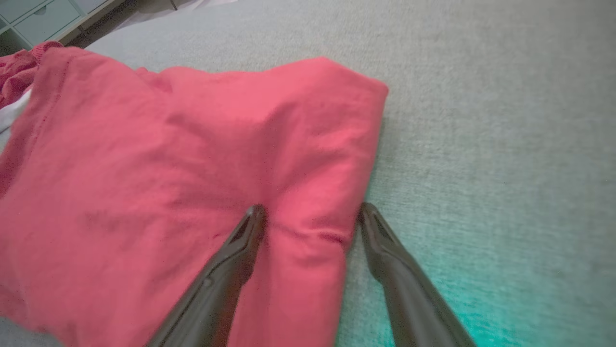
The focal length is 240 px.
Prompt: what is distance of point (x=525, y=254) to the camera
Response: roughly 3.2 in

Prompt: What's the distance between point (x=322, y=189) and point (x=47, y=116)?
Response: roughly 6.9 in

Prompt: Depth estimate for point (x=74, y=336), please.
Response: roughly 4.0 in

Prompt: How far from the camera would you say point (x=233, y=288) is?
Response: roughly 2.9 in

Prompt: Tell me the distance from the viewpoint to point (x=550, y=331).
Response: roughly 2.8 in

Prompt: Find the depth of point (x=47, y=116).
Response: roughly 5.4 in

